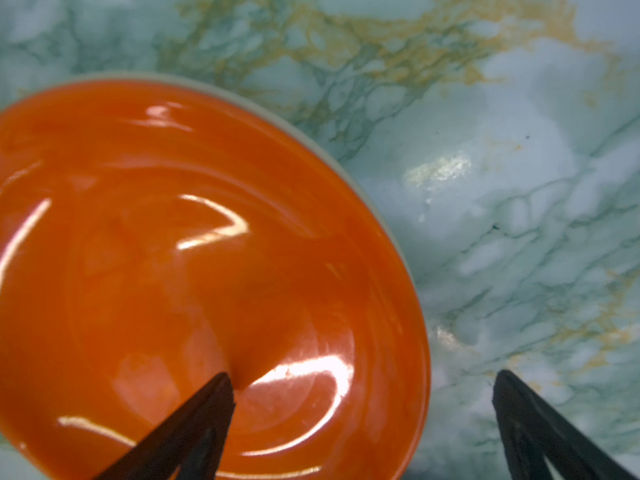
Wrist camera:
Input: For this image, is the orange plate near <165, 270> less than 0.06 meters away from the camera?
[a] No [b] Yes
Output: [a]
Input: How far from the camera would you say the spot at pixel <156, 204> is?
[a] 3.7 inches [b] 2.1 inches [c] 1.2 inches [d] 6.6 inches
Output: [a]
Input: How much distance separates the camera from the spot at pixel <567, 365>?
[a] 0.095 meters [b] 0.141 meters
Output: [a]
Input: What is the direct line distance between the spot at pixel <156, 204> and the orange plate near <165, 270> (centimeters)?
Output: 2.3 centimeters
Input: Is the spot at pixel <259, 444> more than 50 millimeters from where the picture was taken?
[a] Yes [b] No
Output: [a]
